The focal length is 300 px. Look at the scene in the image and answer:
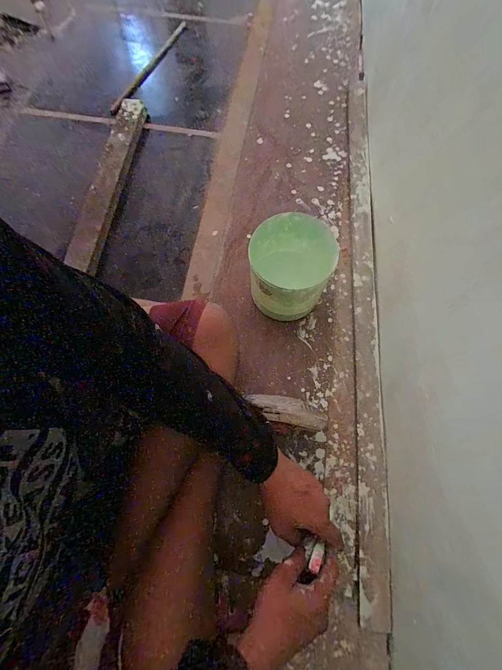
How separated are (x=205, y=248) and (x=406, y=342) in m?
0.492

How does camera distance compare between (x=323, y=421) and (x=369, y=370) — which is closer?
(x=323, y=421)

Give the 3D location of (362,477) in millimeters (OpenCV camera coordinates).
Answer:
(201, 256, 535)

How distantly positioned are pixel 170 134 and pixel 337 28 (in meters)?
0.813

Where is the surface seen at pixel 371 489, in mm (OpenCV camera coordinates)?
(215, 273, 528)

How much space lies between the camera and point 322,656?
0.474 meters

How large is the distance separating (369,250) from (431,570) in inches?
24.04

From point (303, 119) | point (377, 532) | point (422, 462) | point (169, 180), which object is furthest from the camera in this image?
point (303, 119)

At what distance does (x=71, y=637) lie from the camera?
0.353 m

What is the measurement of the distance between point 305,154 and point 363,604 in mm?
992

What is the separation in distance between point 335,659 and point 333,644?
0.060ft

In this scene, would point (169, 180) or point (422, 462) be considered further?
point (169, 180)

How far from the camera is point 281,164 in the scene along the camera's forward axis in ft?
2.635

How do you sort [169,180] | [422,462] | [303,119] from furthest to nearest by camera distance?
[303,119]
[169,180]
[422,462]

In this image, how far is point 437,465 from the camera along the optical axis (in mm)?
552

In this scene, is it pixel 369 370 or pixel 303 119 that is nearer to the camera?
pixel 369 370

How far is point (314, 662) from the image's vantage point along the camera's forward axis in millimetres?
472

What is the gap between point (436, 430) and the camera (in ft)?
1.835

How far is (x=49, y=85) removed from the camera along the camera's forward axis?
0.884m

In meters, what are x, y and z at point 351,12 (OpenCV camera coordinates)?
(0.359, -1.155, 1.067)

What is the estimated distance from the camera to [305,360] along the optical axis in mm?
624

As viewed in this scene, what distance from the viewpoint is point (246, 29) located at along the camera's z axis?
3.534ft

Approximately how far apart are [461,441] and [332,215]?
56.6 centimetres
